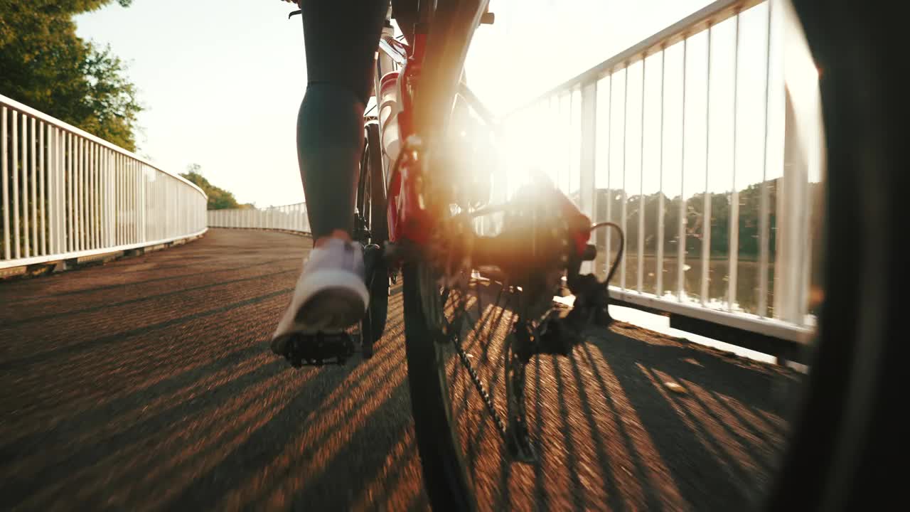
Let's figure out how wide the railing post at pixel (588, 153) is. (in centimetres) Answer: 6.0
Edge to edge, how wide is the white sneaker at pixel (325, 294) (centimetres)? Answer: 9.0
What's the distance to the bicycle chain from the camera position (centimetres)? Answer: 70.3
